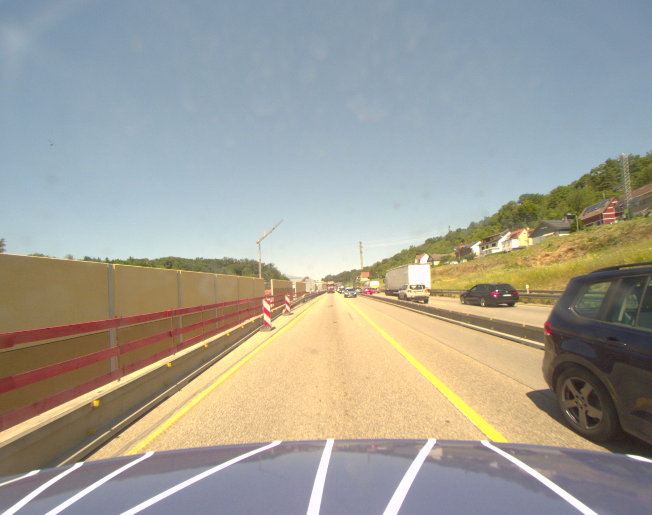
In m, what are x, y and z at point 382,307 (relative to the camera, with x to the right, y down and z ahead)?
(4.20, 3.71, 21.63)

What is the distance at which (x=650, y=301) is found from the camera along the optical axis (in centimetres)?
227

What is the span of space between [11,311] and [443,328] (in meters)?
13.0

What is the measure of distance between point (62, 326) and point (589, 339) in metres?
12.5

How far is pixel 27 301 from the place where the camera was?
8.23 meters

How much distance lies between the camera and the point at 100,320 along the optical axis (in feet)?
34.7

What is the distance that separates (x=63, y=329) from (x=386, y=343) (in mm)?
9813

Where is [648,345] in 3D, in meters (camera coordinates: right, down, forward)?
(2.92, 0.79, 2.58)

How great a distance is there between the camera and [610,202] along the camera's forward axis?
7176cm

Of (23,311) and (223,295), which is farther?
(223,295)

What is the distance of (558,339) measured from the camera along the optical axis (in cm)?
309

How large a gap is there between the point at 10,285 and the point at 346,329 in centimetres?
994

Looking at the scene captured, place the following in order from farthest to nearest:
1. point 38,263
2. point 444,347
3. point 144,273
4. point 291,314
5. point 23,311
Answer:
1. point 291,314
2. point 144,273
3. point 38,263
4. point 23,311
5. point 444,347

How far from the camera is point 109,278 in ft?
37.0

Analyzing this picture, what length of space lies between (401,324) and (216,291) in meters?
14.0

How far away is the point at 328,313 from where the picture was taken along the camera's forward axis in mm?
18811

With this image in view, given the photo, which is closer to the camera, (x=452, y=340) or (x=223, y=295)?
(x=452, y=340)

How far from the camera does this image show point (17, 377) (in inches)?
301

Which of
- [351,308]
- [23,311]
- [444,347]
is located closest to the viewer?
[444,347]

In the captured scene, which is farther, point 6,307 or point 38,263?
point 38,263

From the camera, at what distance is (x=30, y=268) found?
8.47 meters

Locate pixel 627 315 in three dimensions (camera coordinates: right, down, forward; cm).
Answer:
(254, 48, 244)

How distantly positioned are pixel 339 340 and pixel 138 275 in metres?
9.40
